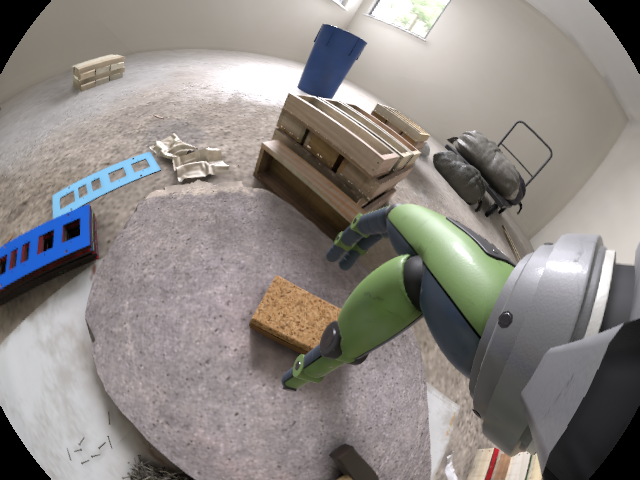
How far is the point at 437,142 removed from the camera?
7.720ft

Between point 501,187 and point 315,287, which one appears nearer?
point 315,287

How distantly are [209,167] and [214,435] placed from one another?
42.2cm

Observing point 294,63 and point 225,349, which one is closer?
point 225,349

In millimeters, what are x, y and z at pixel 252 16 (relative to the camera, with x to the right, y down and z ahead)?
(-706, -2336, 1317)

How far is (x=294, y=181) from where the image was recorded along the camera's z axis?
419 mm

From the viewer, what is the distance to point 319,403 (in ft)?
0.622

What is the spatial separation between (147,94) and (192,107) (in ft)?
0.808

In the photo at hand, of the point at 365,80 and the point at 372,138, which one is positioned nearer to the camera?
the point at 372,138

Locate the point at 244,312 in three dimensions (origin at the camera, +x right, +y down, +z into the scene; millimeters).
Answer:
(-84, 81, 223)

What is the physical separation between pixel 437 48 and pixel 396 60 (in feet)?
2.171

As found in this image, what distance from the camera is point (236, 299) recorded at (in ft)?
0.749

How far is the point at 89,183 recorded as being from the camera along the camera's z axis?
23.2cm

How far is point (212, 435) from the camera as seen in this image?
0.127 m

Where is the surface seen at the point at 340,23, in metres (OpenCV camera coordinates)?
(0.314, -3.317, 2.129)

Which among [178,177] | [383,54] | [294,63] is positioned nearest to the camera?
[178,177]

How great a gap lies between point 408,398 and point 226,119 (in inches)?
30.40

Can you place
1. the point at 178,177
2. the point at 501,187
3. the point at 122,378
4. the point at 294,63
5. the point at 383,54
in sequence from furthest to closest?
the point at 383,54 > the point at 294,63 > the point at 501,187 > the point at 178,177 > the point at 122,378

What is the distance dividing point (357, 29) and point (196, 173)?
377.4 cm

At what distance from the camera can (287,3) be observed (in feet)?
4.547

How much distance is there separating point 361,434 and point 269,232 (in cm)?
29.6

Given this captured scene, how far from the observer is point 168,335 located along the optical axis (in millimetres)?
169

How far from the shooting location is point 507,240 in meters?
1.188
